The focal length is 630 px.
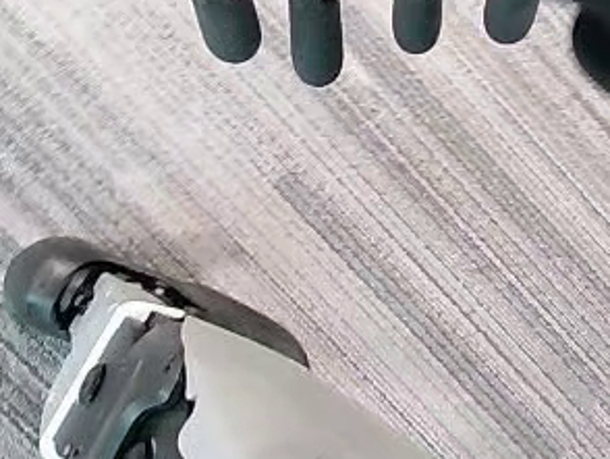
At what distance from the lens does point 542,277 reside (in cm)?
45.5

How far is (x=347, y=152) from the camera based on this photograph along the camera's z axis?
0.437m

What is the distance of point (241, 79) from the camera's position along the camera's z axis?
430mm

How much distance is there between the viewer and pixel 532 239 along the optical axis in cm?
45.6

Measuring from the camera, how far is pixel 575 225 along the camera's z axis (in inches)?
18.29

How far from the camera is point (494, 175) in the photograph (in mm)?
456

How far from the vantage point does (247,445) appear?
89mm

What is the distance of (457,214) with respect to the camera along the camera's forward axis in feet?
1.466

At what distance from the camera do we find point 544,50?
0.475 metres
